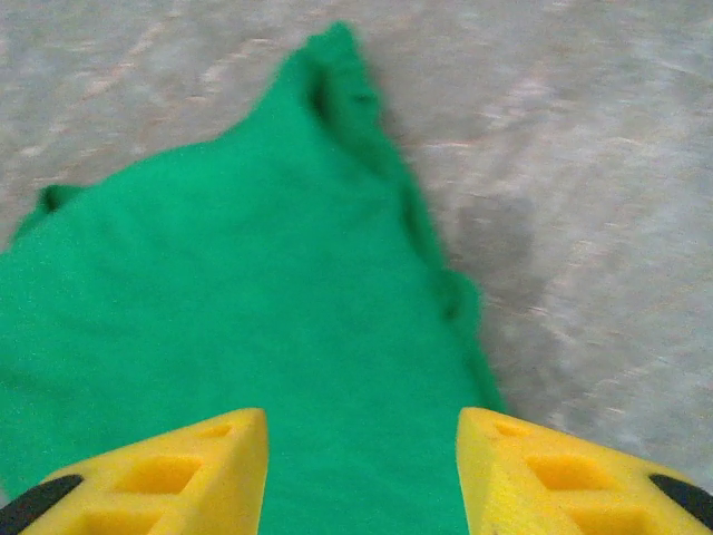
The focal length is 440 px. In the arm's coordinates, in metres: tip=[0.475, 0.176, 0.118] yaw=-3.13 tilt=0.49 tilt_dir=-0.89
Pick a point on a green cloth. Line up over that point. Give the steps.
Green cloth: at (259, 266)
Where the gripper would land: (433, 330)
Gap right in the picture ~ -0.064 m
Gap up in the picture ~ 0.028 m
Picture right, in the arm's axes = (cos(yaw), sin(yaw)) = (cos(-3.13), sin(-3.13)) = (-1.000, -0.012)
Picture up, in the arm's axes = (-sin(yaw), cos(yaw)) = (0.012, -1.000)
Move = gap right * picture right + gap up * picture up = -0.064 * (-1.000, -0.012) + 0.028 * (0.012, -1.000) = (0.064, -0.027) m
Goal = tip + move = (0.475, 0.176) + (0.064, -0.027) = (0.539, 0.149) m
Length of the move = sqrt(0.064**2 + (-0.027)**2) = 0.069 m
Already lined up (within 0.02 m)? 0.069 >= 0.02, so no
